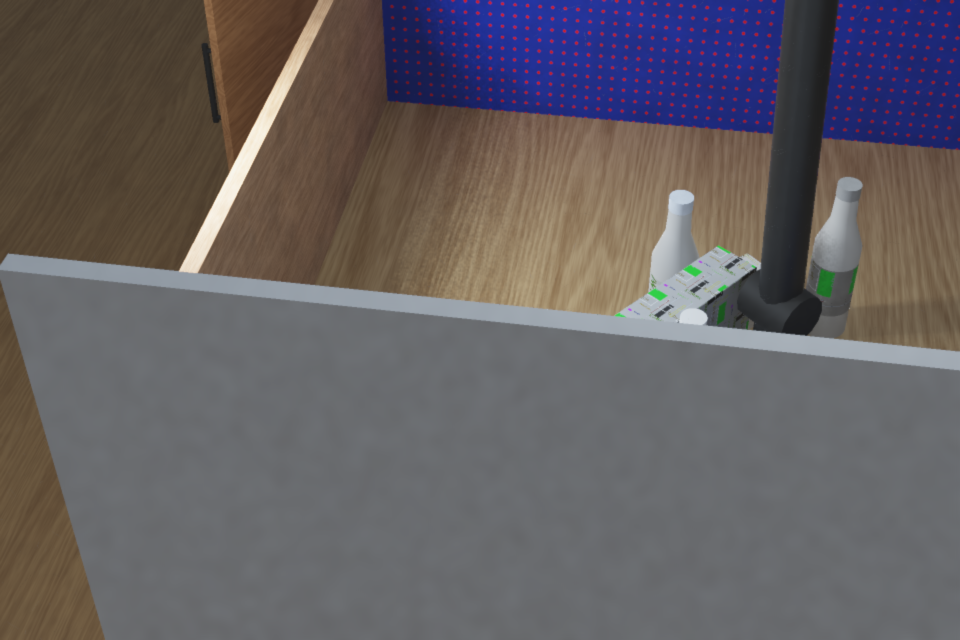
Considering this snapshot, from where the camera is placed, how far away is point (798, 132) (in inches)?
58.28

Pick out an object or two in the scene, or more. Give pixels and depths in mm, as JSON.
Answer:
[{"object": "bottle", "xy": [836, 260], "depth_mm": 1828}]

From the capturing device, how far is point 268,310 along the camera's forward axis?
3.568 ft

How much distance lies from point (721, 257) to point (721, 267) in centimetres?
1.9

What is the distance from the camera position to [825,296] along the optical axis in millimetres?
1869

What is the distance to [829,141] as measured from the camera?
2267 mm

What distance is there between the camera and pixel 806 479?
3.639 ft

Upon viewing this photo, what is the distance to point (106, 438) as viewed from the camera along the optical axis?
1215 millimetres

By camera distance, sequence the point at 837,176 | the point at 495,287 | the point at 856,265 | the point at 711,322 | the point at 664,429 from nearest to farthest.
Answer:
the point at 664,429 → the point at 711,322 → the point at 856,265 → the point at 495,287 → the point at 837,176

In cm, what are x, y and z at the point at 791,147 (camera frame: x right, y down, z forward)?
(32.3, -17.9, 149.5)

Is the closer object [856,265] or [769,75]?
[856,265]

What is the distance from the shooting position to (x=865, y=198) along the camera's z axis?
215.2cm

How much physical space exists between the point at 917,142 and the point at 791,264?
760mm

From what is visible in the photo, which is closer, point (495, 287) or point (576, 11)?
point (495, 287)

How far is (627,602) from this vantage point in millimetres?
1242

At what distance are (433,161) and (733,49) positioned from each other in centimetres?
48.9

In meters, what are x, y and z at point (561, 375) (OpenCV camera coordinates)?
(0.061, 0.042, 1.081)

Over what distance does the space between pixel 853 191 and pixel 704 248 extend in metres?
0.325
